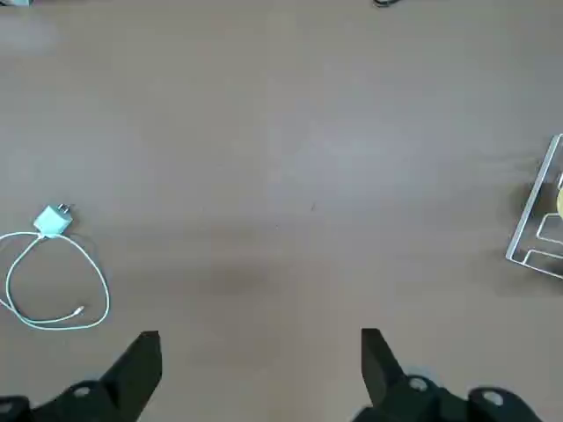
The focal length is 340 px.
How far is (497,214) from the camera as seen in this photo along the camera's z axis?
1.925 ft

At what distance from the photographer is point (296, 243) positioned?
23.74 inches

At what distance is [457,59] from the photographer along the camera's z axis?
0.571m

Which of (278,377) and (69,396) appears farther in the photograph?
(278,377)

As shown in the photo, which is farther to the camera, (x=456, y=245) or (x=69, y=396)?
(x=456, y=245)

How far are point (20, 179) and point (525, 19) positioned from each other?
3.008 feet

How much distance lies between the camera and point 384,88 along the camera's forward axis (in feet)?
1.900

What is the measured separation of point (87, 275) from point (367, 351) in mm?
631

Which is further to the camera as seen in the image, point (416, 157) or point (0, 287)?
point (0, 287)

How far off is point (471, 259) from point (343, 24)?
1.519ft

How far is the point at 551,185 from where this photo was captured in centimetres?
57.9

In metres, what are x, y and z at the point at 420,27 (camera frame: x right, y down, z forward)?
(0.233, -0.312, 0.570)

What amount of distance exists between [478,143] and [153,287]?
0.625 m

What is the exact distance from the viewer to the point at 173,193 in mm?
604

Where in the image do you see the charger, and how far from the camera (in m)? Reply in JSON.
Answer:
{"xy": [51, 221], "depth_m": 0.588}

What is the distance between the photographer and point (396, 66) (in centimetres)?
57.6

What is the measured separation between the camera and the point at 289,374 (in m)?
0.620

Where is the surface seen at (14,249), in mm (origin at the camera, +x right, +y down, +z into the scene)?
(-492, 68, 620)
